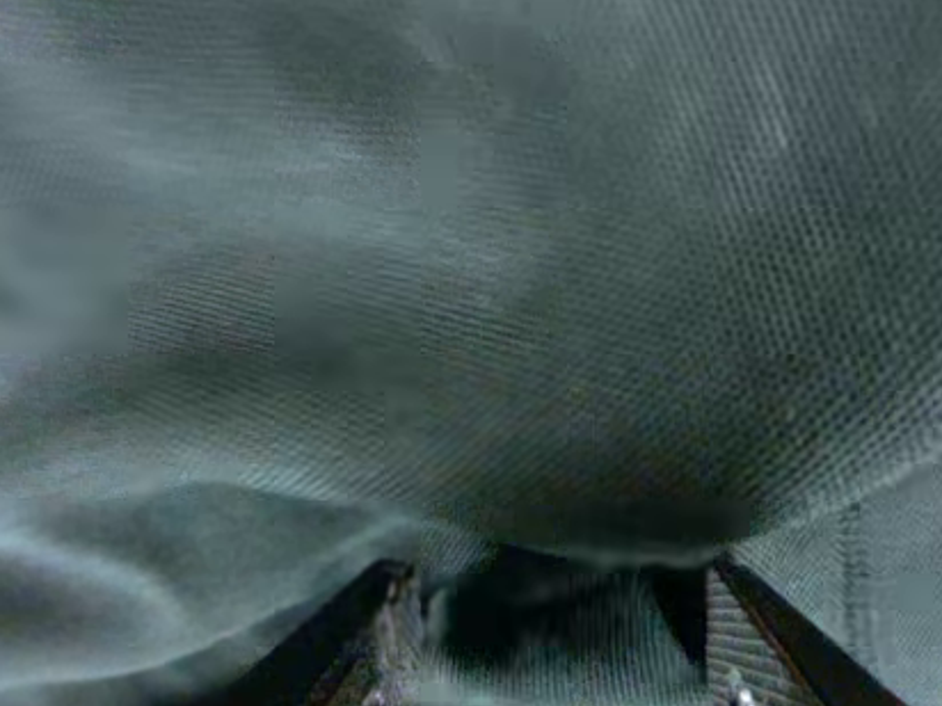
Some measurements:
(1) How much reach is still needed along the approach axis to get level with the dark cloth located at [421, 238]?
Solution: 1.3 centimetres.
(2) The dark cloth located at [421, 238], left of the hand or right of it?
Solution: Left.
